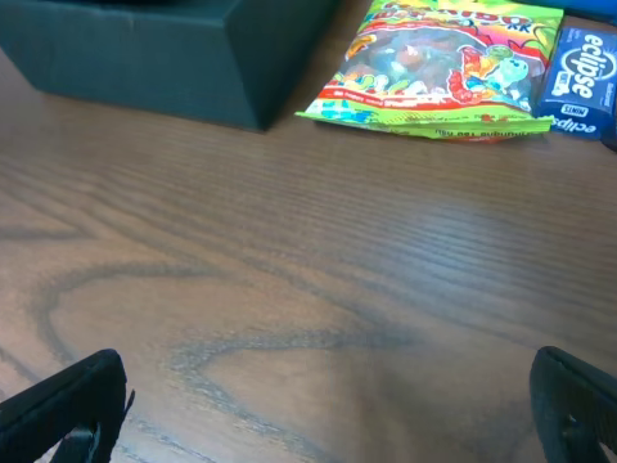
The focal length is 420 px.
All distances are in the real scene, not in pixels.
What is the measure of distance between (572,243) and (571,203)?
0.03 m

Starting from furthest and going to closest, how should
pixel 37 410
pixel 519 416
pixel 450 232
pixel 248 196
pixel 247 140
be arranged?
pixel 247 140, pixel 248 196, pixel 450 232, pixel 519 416, pixel 37 410

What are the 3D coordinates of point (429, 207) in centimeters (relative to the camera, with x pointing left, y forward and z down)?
(-6.7, 22.8, -1.3)

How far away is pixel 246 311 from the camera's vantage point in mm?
210

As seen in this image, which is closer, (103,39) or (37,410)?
(37,410)

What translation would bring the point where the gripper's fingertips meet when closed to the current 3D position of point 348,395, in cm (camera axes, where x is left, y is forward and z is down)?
(-1.5, 8.7, 3.7)

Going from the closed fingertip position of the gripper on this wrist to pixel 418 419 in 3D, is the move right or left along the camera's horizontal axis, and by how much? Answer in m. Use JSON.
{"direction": "right", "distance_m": 0.043}

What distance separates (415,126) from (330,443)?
0.17 m

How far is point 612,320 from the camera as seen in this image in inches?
7.18

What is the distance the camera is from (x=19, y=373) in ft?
0.69

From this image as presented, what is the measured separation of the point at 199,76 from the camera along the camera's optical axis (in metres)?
0.25

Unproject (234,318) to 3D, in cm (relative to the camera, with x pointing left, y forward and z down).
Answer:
(3.6, 20.9, 4.3)

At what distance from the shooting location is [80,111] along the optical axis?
1.035ft

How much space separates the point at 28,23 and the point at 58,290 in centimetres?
17.0

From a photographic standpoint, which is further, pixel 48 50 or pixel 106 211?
pixel 48 50

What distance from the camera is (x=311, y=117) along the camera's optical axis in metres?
0.26

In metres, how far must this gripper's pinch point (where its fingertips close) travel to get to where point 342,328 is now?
0.10

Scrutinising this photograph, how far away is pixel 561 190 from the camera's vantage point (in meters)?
0.22

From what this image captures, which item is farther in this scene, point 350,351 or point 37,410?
point 350,351

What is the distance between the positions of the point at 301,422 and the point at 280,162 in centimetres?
15.0

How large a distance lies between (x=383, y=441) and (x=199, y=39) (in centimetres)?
21.5

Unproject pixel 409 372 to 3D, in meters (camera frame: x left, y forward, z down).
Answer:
(-0.045, 0.183, 0.062)

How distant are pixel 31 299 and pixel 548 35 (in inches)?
14.02

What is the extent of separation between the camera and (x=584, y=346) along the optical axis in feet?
0.59

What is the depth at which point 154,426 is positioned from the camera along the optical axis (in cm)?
18.6

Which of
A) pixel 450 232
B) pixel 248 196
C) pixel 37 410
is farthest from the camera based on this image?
pixel 248 196

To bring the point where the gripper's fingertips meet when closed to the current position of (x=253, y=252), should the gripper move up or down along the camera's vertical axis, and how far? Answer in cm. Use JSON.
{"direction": "up", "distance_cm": 2.3}
